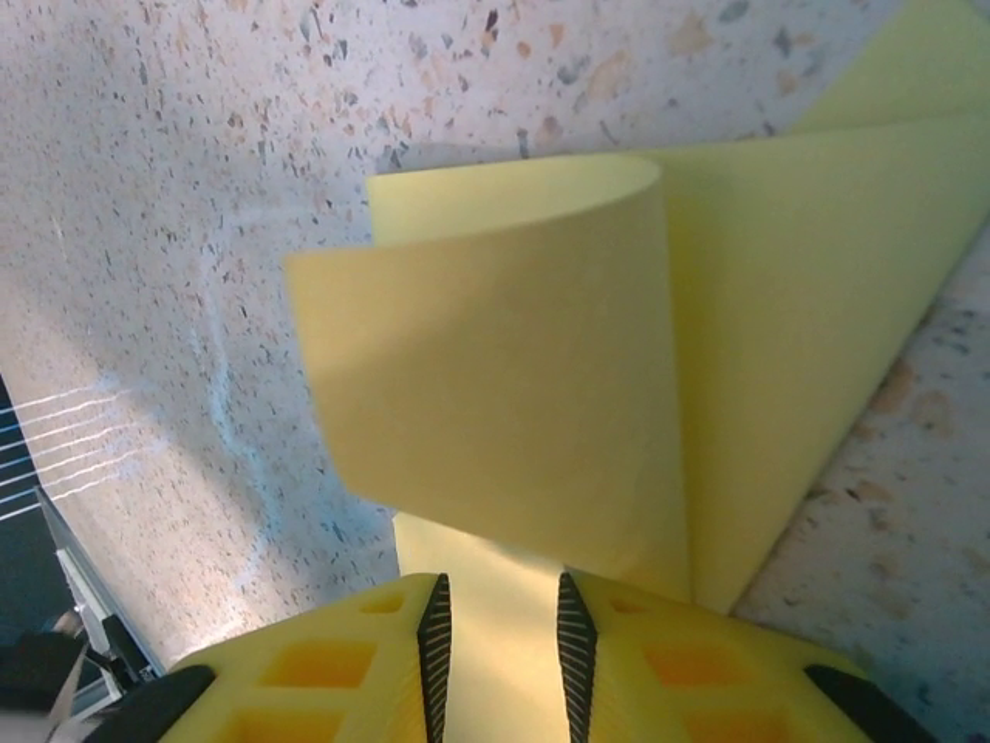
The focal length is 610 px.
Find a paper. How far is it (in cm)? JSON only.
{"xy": [500, 378], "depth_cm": 8.4}
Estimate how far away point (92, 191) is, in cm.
19.5
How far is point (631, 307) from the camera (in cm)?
6.6
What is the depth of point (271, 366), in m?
0.143
